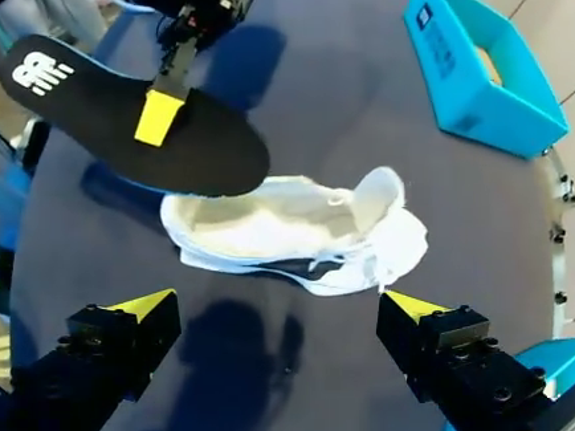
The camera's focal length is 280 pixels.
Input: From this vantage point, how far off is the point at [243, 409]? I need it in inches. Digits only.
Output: 10.4
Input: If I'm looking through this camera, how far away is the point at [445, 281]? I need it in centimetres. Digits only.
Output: 34.4
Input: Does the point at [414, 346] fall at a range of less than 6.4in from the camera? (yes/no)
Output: Yes
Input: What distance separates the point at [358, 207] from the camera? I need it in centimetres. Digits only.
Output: 23.4
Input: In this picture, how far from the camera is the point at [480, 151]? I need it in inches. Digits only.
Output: 16.7
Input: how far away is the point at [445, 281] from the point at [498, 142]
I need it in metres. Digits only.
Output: 0.309
